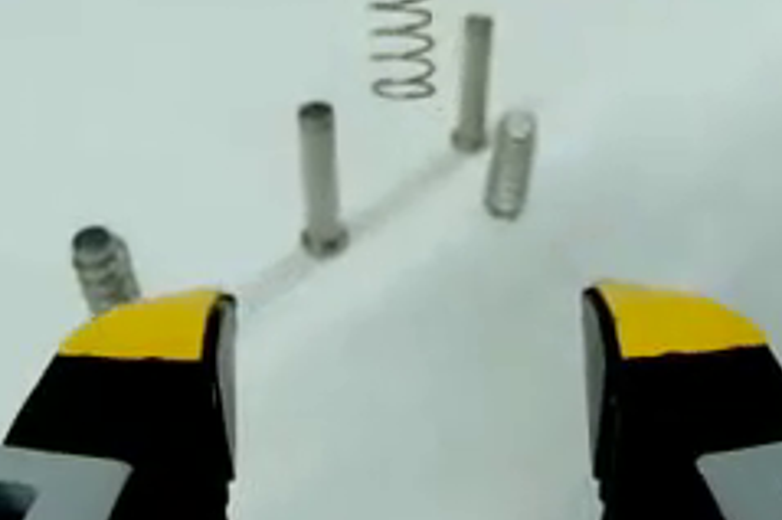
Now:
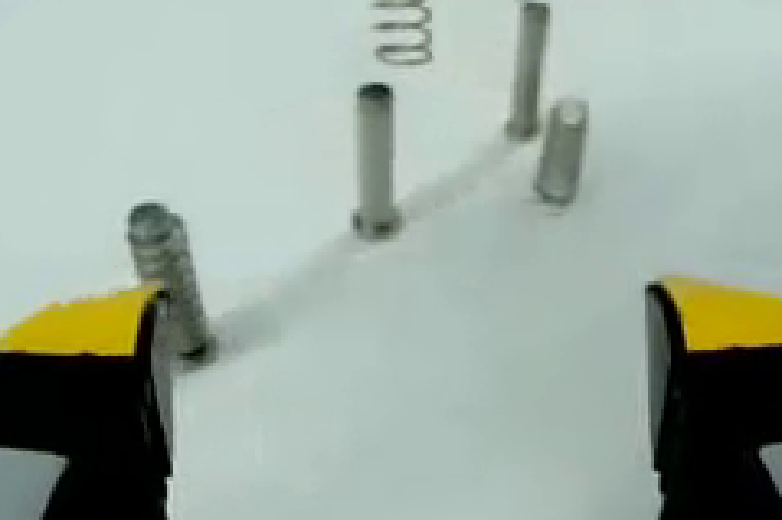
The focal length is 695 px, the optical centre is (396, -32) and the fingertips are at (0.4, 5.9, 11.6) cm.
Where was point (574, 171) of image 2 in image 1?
[522, 185]
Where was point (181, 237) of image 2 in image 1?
[125, 259]
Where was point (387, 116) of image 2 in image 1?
[330, 133]
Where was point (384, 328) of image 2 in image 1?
[337, 345]
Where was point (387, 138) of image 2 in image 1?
[330, 156]
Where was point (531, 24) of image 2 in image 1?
[475, 38]
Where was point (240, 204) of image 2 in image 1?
[191, 223]
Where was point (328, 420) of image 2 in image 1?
[280, 437]
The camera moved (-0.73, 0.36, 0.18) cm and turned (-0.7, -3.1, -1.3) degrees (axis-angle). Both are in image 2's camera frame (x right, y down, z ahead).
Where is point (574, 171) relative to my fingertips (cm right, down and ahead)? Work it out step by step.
Match in image 1: (522, 185)
Lens distortion: too large to triangulate
Estimated depth ≈ 25.0 cm
Right of the camera ≈ 6.8 cm
Down from the camera ≈ 7.7 cm
Offset = (right, down, depth) - fingertips = (6.8, 7.7, 25.0) - (0.4, 5.9, 11.6) = (6.4, 1.8, 13.4) cm
Is that point where the fingertips would close? no
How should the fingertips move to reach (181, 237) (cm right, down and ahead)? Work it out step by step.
Match in image 1: (125, 259)
Lens distortion: too large to triangulate
Estimated depth ≈ 16.1 cm
Right of the camera ≈ -5.4 cm
Down from the camera ≈ 6.8 cm
Offset = (right, down, depth) - fingertips = (-5.4, 6.8, 16.1) - (0.4, 5.9, 11.6) = (-5.8, 0.9, 4.5) cm
Is that point where the fingertips would close? no
